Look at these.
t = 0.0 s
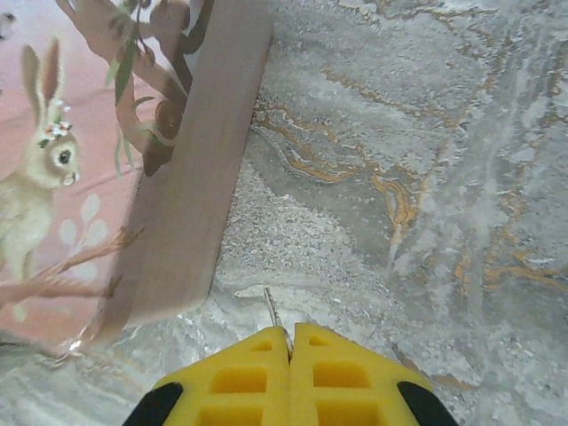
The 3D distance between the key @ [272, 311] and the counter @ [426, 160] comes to 108 mm.
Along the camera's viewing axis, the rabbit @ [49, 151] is 112 mm out.
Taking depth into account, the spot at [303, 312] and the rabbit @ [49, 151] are 126 mm apart.
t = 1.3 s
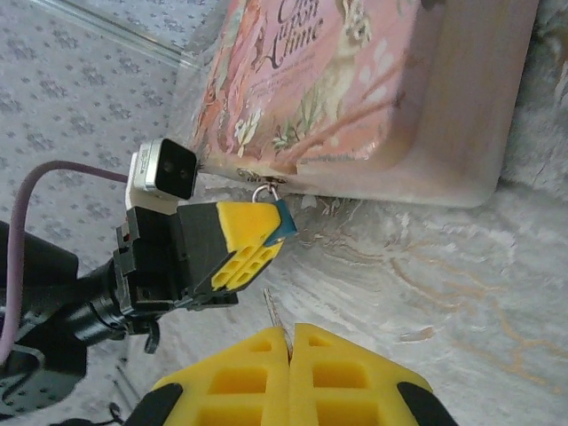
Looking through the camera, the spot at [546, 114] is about 171 mm away.
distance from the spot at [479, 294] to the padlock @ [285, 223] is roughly 118 mm
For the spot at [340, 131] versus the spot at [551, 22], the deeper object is the spot at [551, 22].
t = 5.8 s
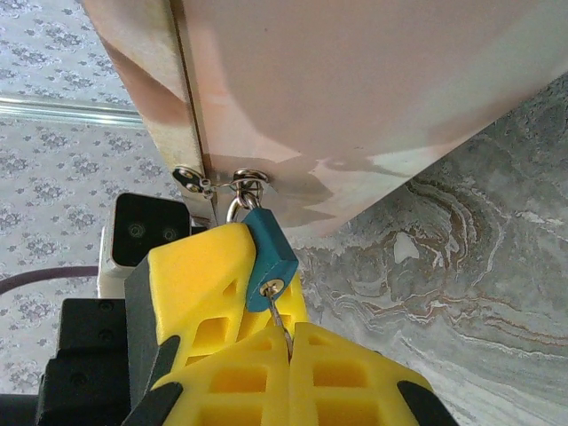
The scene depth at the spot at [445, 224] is 173 mm.
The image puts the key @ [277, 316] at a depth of 111 mm.
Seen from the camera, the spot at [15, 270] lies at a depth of 639 mm.
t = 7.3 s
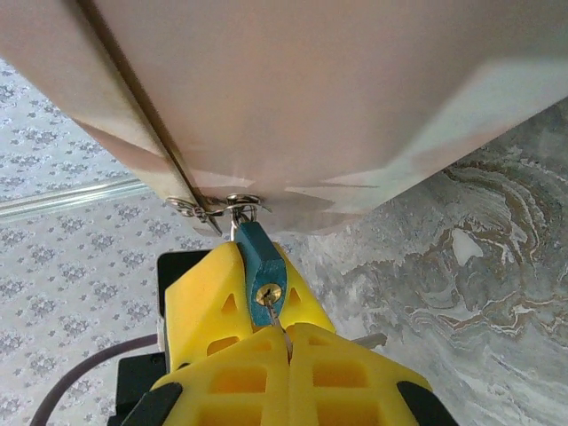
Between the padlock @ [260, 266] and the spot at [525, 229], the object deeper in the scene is the spot at [525, 229].
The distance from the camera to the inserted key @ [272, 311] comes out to 106 mm.
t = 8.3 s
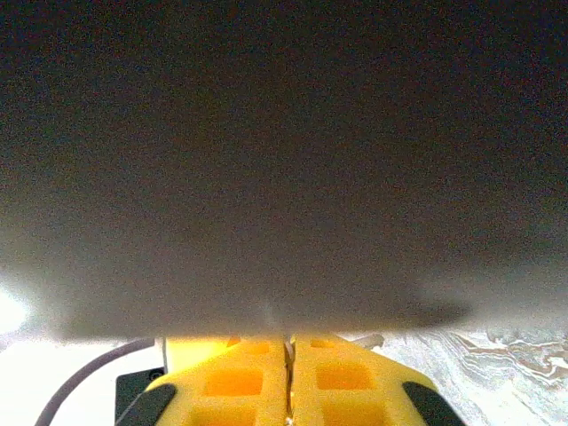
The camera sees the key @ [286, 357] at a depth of 74 mm.
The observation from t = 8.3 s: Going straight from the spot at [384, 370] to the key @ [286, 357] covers 20 mm.
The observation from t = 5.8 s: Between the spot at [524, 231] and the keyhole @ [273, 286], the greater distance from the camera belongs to the spot at [524, 231].
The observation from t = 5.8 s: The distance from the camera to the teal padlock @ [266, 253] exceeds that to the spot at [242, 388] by 31 mm.
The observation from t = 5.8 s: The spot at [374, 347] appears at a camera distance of 229 mm.
